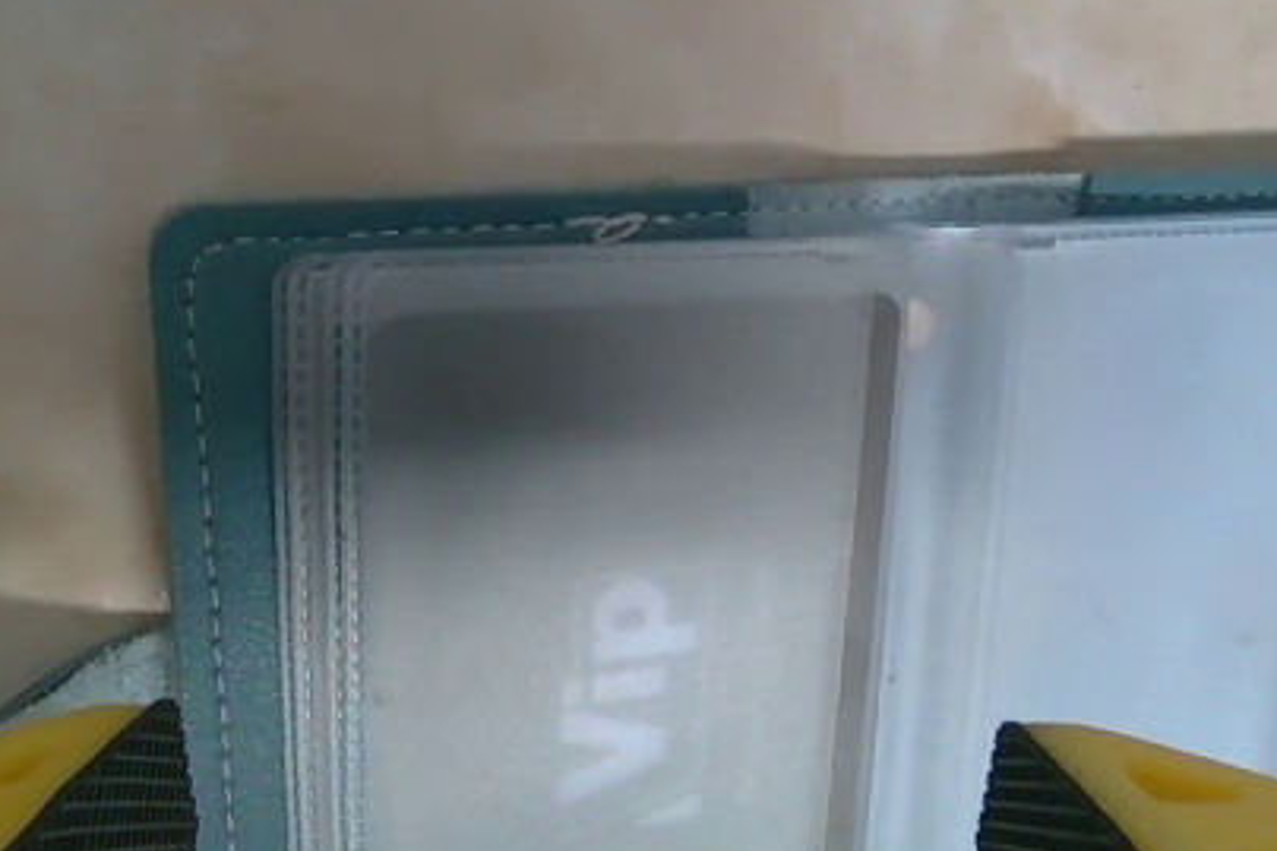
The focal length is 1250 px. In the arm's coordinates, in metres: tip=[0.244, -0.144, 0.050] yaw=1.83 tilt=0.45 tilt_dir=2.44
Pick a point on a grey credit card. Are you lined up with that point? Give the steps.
Grey credit card: pixel (617, 510)
Spot straight below the gripper: (478, 617)
Error right in the picture ≈ 0.014 m
Error up in the picture ≈ 0.010 m
Picture right, in the arm's axes = (cos(yaw), sin(yaw)) = (cos(1.83), sin(1.83)) = (-0.256, 0.967)
Picture up, in the arm's axes = (-sin(yaw), cos(yaw)) = (-0.967, -0.256)
Move = error right · picture right + error up · picture up = 0.014 · (-0.256, 0.967) + 0.010 · (-0.967, -0.256) = (-0.013, 0.011) m
Target = tip + move = (0.244, -0.144) + (-0.013, 0.011) = (0.231, -0.133) m
Length of the move = √((-0.013)² + 0.011²) = 0.017 m
Lined up (within 0.02 m)? 0.017 < 0.02, so yes
